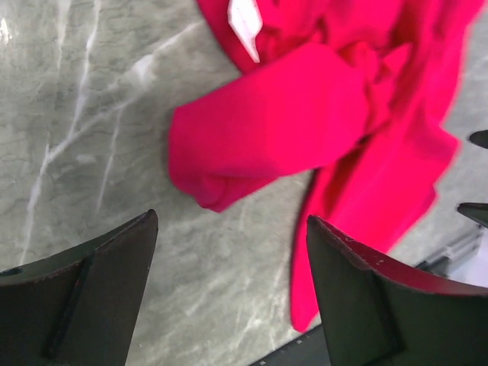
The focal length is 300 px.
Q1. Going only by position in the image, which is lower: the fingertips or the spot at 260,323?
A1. In the image, the spot at 260,323 appears lower than the fingertips.

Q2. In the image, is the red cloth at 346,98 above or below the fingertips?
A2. The red cloth at 346,98 appears above the fingertips in the image.

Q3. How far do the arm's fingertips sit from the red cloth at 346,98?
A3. Looks like 114 millimeters.

